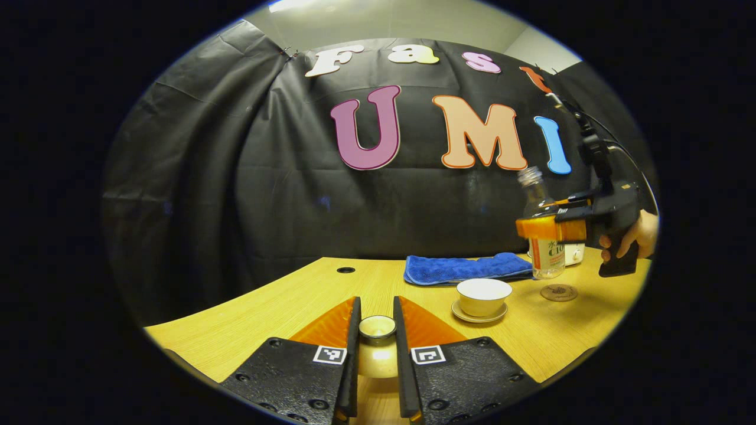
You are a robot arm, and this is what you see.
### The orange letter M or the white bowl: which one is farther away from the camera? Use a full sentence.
Ranking the orange letter M and the white bowl by depth, the farther comes out as the orange letter M.

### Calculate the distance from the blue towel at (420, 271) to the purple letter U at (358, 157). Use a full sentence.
The segment joining the blue towel at (420, 271) and the purple letter U at (358, 157) has a length of 44.3 cm.

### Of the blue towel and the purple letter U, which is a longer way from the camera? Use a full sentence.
In terms of distance to the camera, between the blue towel and the purple letter U the larger belongs to the purple letter U.

